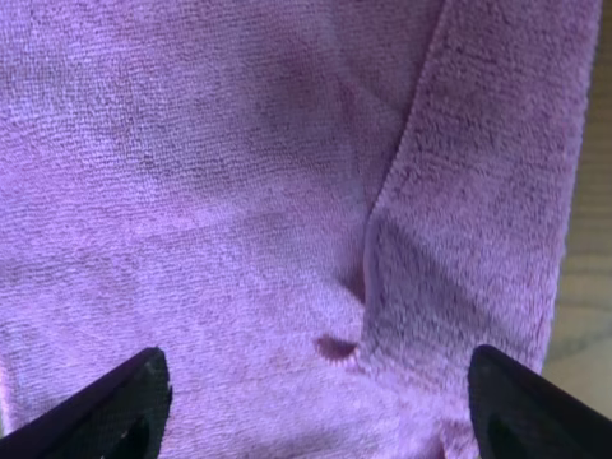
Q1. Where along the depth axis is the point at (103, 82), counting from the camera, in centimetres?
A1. Its depth is about 14.2 centimetres.

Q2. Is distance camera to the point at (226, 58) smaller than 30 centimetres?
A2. Yep.

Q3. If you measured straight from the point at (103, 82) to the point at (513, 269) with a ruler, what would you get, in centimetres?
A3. About 16.9 centimetres, straight-line.

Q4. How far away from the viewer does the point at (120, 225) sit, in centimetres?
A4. Estimated at 15.3 centimetres.

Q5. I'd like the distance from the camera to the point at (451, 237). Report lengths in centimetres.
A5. Roughly 16.2 centimetres.

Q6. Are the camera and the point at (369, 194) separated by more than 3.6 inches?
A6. Yep.

